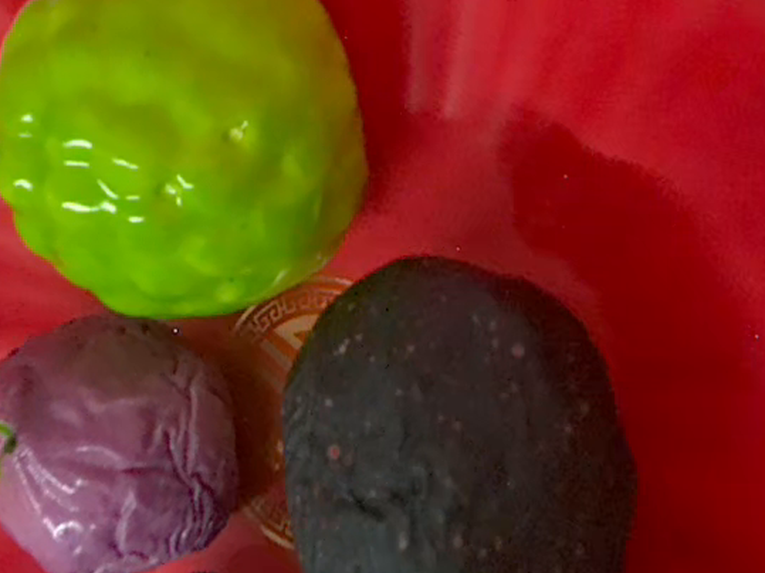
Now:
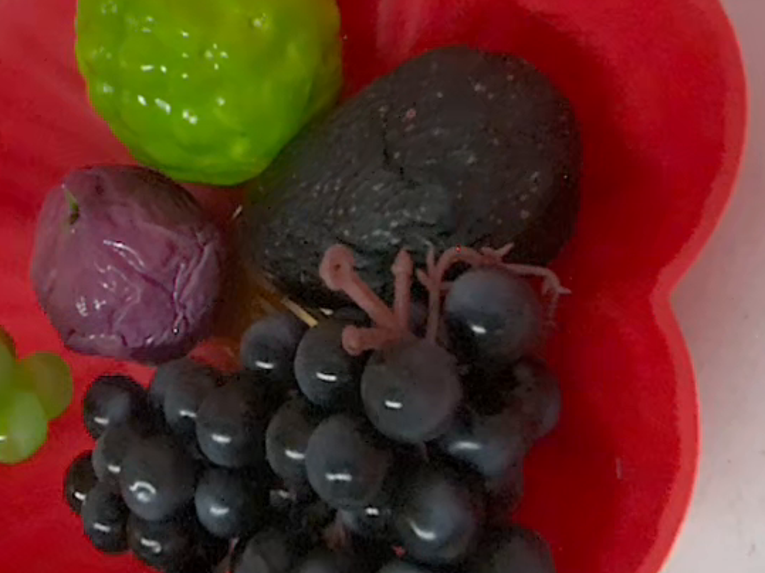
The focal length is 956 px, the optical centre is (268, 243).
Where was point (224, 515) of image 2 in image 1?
out of view
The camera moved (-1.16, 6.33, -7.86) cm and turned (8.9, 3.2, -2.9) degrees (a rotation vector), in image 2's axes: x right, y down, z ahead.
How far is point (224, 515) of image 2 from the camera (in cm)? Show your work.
Match in image 1: out of view, so can't triangulate
Depth by eye ≈ 23.1 cm
